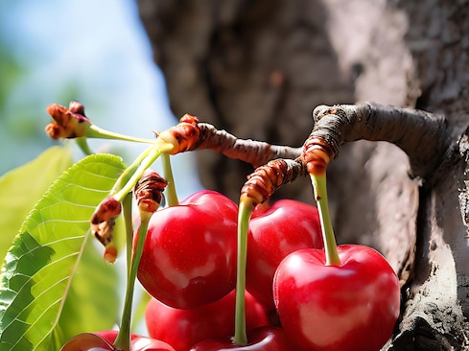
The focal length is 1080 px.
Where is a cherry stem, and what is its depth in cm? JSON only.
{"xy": [241, 271], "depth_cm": 20.0}
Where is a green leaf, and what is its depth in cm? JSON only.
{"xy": [51, 298], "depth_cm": 21.8}
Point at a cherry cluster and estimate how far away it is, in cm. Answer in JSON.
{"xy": [228, 326], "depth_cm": 21.8}
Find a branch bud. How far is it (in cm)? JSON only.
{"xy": [67, 121], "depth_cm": 21.7}
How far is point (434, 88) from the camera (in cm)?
25.8
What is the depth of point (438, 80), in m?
0.259
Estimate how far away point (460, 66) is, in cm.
25.7
